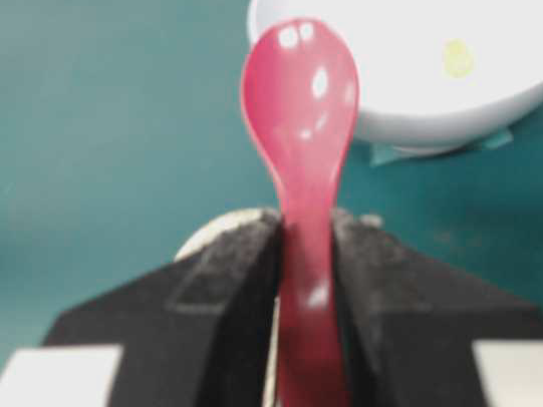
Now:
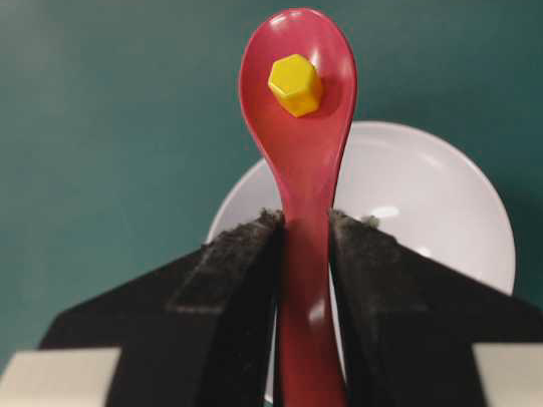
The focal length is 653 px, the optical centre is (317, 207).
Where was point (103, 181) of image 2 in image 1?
[147, 8]
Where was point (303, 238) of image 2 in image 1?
moved
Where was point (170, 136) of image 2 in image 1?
out of view
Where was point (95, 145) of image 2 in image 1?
out of view
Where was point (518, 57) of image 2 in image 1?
out of view
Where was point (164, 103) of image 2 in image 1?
out of view
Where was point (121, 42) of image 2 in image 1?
out of view
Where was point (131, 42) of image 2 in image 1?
out of view
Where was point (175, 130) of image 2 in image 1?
out of view
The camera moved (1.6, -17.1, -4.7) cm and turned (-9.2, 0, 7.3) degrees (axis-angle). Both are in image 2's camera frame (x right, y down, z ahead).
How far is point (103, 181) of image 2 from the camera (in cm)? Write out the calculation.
Same point in image 1: (147, 8)
Lens distortion: small
Corrected for the turn = (147, 8) rotated by (9.2, 0, -7.3) degrees = (104, -88)
Disparity in y = -88 - 181 = -269 px
Pixels from centre = -88 - 207 = -295 px
Depth = (focal length * move down - pixels from centre * move ahead) / disparity = (653 * (-17.1) - (-295) * (-4.7)) / (-269) = (-11166.3 - 1386.5) / (-269) = -12552.8 / (-269) = 46.7 cm
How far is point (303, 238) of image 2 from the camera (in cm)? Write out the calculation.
Same point in image 1: it moved, so can't triangulate
Depth ~ 16.3 cm
